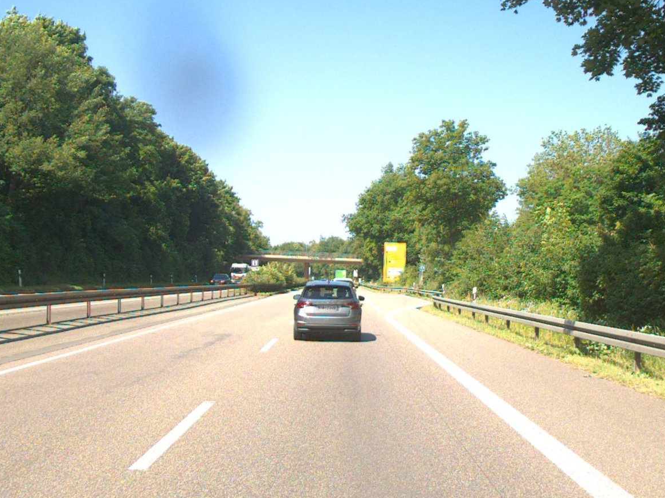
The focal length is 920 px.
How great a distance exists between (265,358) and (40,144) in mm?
50865

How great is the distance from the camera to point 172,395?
485 inches

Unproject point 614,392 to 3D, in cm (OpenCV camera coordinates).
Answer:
(400, 194, 1289)

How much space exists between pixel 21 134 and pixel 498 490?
65.0 m

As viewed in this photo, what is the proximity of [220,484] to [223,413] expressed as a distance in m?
3.59

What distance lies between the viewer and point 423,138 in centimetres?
7112

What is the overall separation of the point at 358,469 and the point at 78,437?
309 centimetres

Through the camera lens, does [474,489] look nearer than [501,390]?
Yes

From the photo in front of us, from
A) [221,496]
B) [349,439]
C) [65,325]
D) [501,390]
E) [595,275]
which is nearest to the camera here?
[221,496]

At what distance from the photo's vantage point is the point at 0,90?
70530 mm

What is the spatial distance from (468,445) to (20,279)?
188 ft

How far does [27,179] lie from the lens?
6782 cm

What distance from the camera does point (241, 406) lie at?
36.8 feet

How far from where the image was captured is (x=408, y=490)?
6770mm

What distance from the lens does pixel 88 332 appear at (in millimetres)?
24645

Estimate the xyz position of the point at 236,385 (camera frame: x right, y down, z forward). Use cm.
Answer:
(-141, 190, 1348)

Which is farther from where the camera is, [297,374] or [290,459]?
[297,374]

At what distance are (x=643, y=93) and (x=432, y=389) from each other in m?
11.8

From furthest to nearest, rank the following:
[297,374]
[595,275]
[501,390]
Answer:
1. [595,275]
2. [297,374]
3. [501,390]

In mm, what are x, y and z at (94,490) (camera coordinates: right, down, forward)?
(-1738, 1683, 6731)

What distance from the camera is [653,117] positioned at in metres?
18.1

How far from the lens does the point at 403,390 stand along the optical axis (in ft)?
42.7

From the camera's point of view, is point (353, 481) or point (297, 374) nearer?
point (353, 481)
